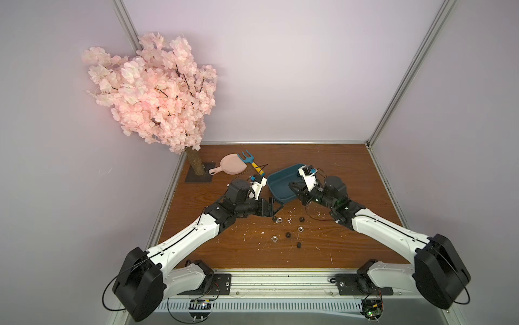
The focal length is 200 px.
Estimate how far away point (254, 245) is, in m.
0.847
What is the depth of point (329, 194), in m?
0.641
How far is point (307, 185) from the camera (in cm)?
71.8
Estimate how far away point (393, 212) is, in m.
0.945
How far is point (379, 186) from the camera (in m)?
1.053
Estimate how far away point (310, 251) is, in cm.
82.7
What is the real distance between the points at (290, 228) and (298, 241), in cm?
6.2
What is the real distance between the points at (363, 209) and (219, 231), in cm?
43.6
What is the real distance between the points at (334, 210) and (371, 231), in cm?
11.6
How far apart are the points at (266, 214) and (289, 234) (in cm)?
25.2
